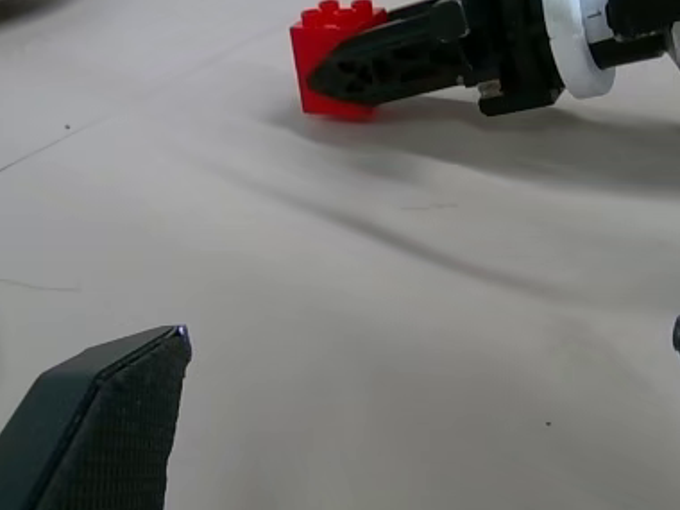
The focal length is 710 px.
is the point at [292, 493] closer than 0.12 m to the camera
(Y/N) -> N.
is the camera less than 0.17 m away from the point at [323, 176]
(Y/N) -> N.
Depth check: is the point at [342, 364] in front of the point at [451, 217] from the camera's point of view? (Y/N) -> Y.
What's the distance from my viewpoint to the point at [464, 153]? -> Seen from the camera, the point at [464, 153] lies at a depth of 0.275 m.
